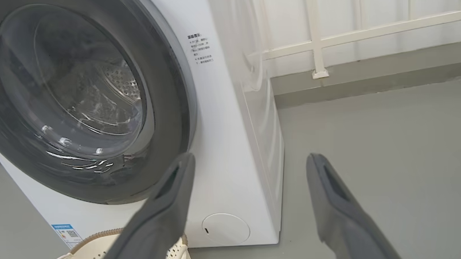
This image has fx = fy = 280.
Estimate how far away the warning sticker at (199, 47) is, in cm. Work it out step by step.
Real size ≈ 4.5 cm
Opposite edges: (196, 33), (204, 63)
Size in pixels = √((204 - 196)² + (63 - 33)²) = 31 px
Depth = focal length × real size / size in pixels = 280 × 4.5 / 31 = 40.6 cm
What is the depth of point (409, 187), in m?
0.670
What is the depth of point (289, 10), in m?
1.117
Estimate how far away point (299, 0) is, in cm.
109.5
